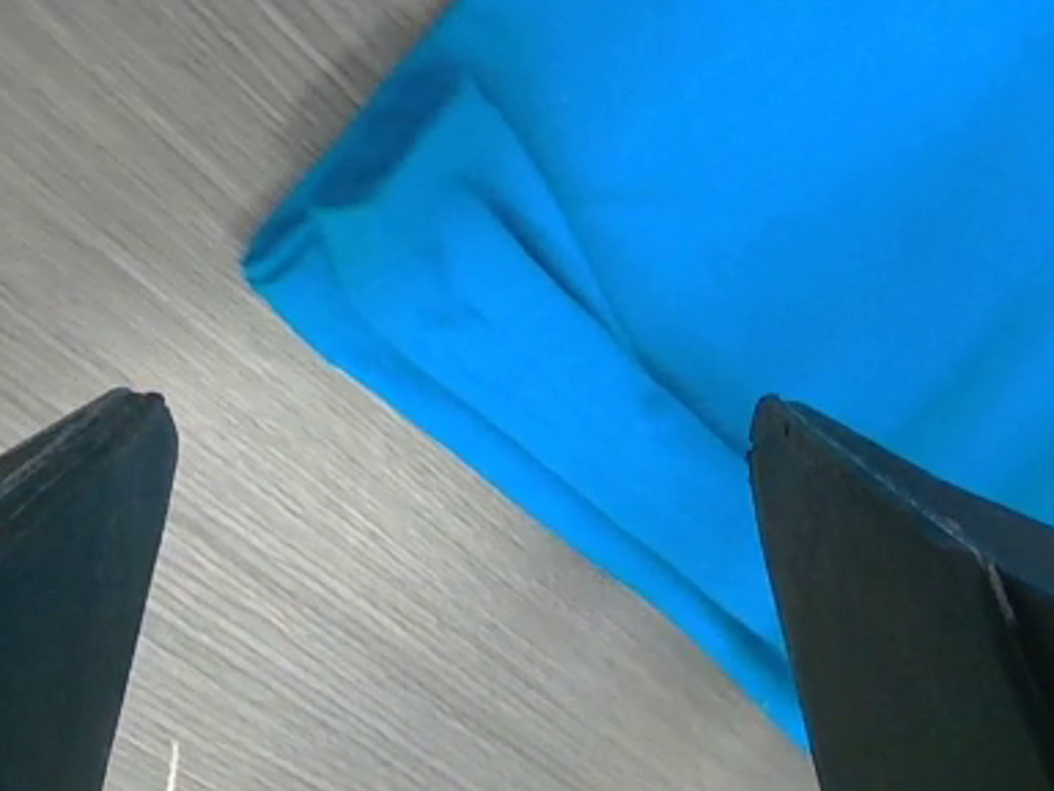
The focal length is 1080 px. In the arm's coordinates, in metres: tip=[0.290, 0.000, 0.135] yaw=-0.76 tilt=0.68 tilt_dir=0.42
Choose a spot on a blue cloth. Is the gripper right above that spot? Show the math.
Blue cloth: pixel (904, 89)
Where the gripper would land: (333, 263)
Error right in the image ≈ 0.161 m
Error up in the image ≈ 0.034 m
Image right, in the arm's axes = (cos(yaw), sin(yaw)) = (cos(-0.76), sin(-0.76)) = (0.725, -0.689)
Image up, in the arm's axes = (-sin(yaw), cos(yaw)) = (0.689, 0.725)
Move = error right × image right + error up × image up = 0.161 × (0.725, -0.689) + 0.034 × (0.689, 0.725) = (0.140, -0.086) m
Goal = tip + move = (0.290, 0.000) + (0.140, -0.086) = (0.430, -0.086) m
Distance to move = √(0.140² + (-0.086)²) = 0.164 m
Lined up (within 0.02 m)? 0.164 ≥ 0.02, so no
